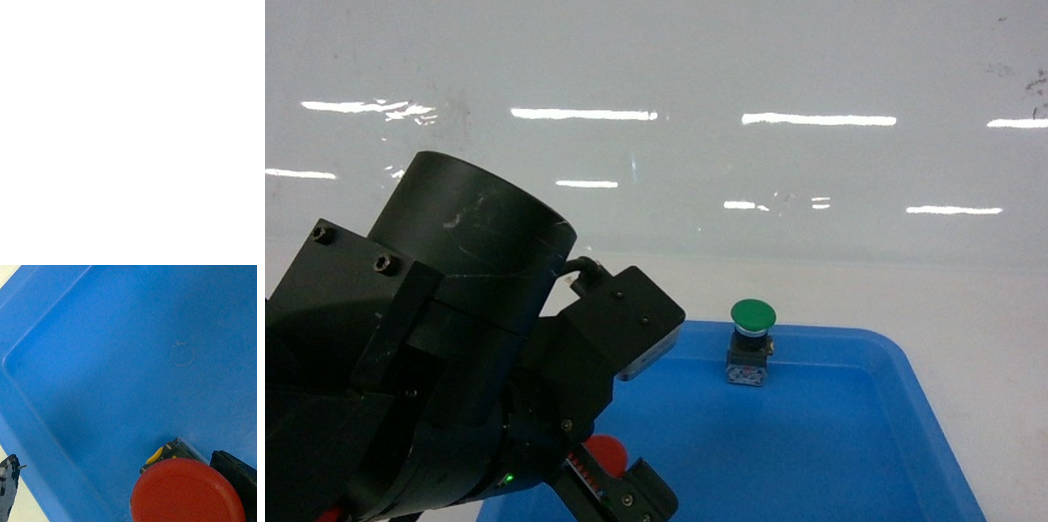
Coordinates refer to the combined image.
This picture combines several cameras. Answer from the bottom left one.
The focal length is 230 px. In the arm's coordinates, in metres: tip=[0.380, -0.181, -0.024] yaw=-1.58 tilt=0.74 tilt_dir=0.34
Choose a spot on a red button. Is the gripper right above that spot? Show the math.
Red button: pixel (188, 500)
Going straight down, the gripper lands at: (138, 454)
Gap right in the picture ~ 0.027 m
Gap up in the picture ~ -0.013 m
Picture right, in the arm's axes = (cos(yaw), sin(yaw)) = (cos(-1.58), sin(-1.58)) = (-0.009, -1.000)
Picture up, in the arm's axes = (-sin(yaw), cos(yaw)) = (1.000, -0.009)
Move = gap right * picture right + gap up * picture up = 0.027 * (-0.009, -1.000) + (-0.013) * (1.000, -0.009) = (-0.013, -0.027) m
Target = tip + move = (0.380, -0.181) + (-0.013, -0.027) = (0.367, -0.208) m
Length of the move = sqrt((-0.013)**2 + (-0.027)**2) = 0.030 m
Lined up (within 0.02 m)? 0.030 >= 0.02, so no
